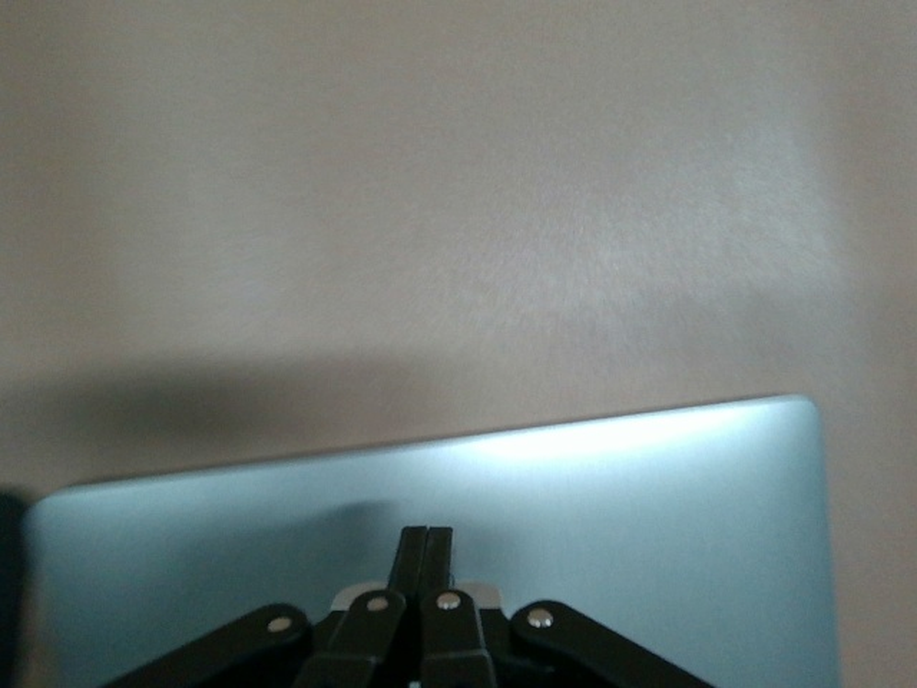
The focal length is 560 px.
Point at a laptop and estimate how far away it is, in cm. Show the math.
Position in the image: (674, 523)
Opposite edges: (41, 601), (828, 540)
Size in the image = sqrt((828 - 41)^2 + (601 - 540)^2) = 789 px
True size: about 31.0 cm
Distance = focal length * true size / size in the image = 560 * 31.0 / 789 = 22.0 cm
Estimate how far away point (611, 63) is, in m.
0.221
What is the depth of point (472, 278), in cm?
21.8
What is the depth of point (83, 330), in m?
0.203
